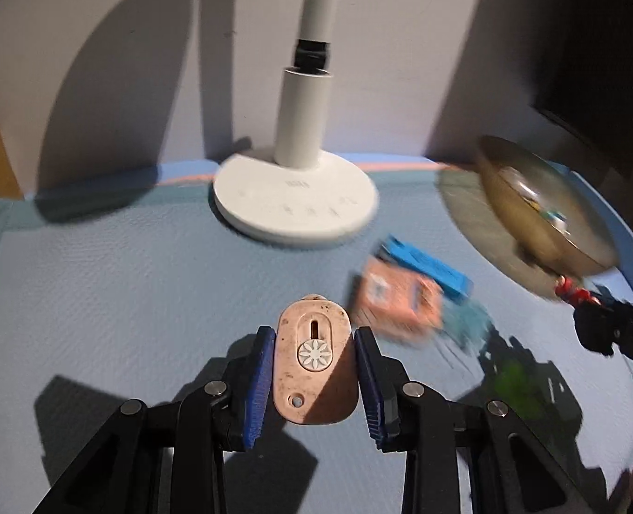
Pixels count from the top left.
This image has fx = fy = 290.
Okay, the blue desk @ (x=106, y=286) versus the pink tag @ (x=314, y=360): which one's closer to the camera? pink tag
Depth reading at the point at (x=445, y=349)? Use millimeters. 179
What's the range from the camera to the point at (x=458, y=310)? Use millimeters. 200
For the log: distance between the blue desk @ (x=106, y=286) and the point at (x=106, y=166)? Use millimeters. 190
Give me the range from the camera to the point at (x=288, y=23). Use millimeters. 223
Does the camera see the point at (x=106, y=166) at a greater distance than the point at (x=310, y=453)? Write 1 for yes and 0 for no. 1
